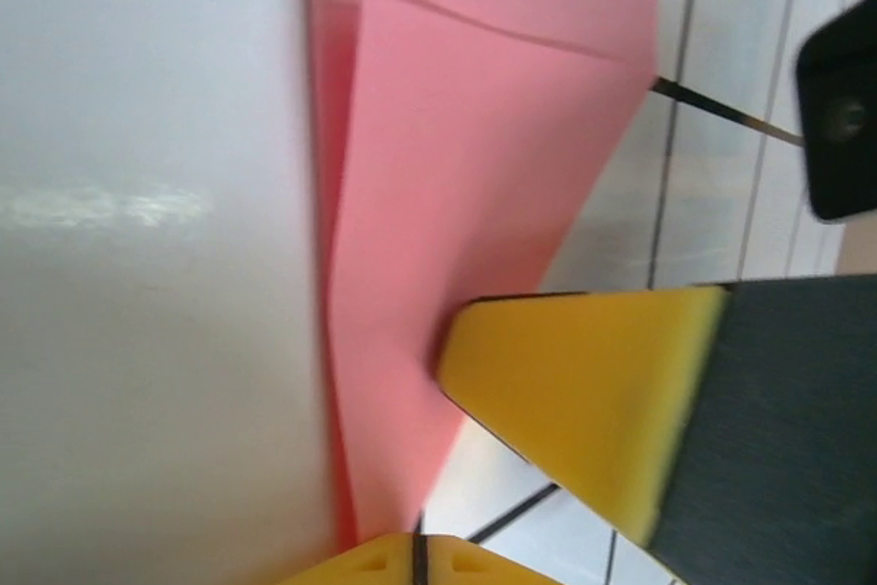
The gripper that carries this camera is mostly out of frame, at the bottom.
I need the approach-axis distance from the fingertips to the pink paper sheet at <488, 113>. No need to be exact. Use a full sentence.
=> Counting only the direction the gripper points, the pink paper sheet at <488, 113> is ahead of the jaw tips by 4 centimeters.
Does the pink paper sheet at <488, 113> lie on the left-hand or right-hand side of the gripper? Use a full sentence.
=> Relative to my fingers, the pink paper sheet at <488, 113> is on my right.
